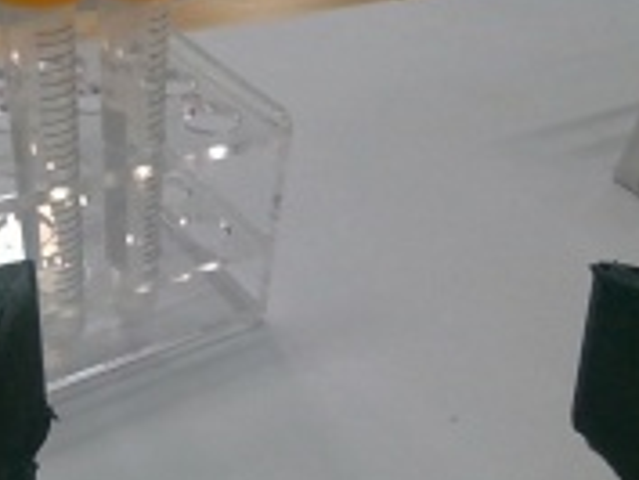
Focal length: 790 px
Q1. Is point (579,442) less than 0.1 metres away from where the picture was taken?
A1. No.

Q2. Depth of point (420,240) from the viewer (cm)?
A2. About 31.0 centimetres.

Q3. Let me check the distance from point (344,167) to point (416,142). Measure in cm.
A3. About 4.7 centimetres.

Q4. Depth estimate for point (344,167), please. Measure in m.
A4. About 0.348 metres.

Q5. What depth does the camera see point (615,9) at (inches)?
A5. About 22.4 inches.

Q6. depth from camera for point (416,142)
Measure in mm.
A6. About 377 millimetres.

